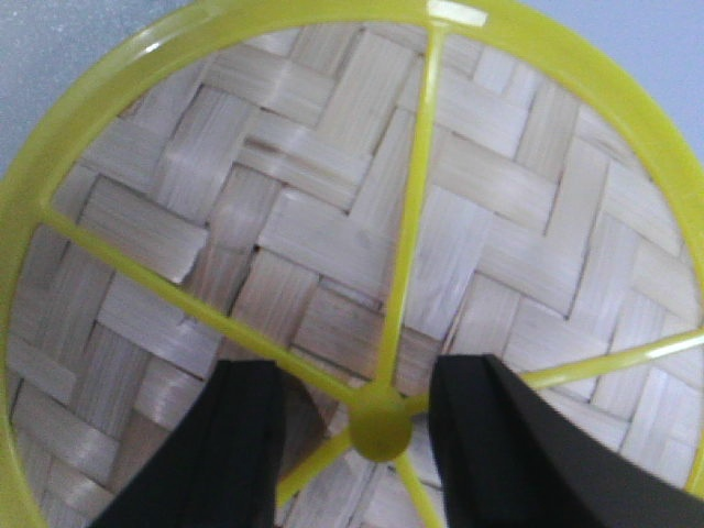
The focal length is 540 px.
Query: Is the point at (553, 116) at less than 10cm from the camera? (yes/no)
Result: No
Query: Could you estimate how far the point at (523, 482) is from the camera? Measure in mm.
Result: Estimated at 79mm.
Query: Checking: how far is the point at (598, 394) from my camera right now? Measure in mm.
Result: The camera is 147mm from the point at (598, 394).
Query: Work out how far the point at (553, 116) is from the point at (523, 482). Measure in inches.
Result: Roughly 4in in a straight line.
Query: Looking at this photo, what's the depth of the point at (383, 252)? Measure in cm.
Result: About 13cm.
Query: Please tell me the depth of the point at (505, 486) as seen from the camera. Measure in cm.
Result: 8cm.
